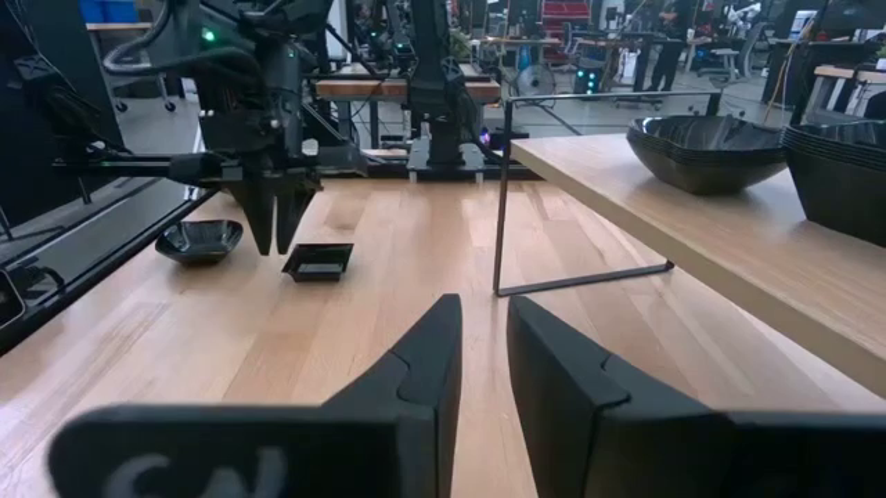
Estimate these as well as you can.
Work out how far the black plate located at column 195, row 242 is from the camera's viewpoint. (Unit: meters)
0.537
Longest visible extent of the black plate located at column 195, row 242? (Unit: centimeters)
9.0
